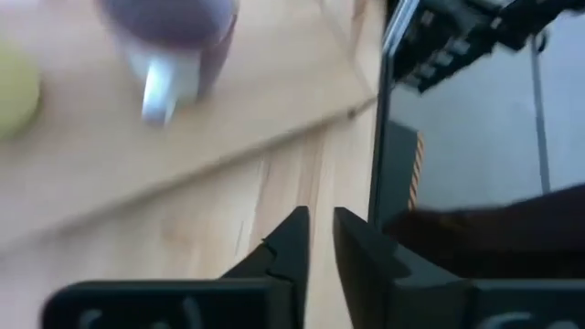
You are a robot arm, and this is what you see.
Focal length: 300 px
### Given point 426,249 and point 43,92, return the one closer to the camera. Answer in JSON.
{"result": "point 43,92"}

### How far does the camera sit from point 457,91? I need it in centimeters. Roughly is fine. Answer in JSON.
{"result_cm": 167}

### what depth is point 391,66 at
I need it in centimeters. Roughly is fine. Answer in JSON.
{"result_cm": 44}

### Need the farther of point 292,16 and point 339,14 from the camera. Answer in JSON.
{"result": "point 339,14"}

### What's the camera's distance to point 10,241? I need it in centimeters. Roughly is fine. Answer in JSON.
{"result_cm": 22}

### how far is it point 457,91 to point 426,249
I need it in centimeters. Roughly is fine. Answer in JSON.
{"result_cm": 103}

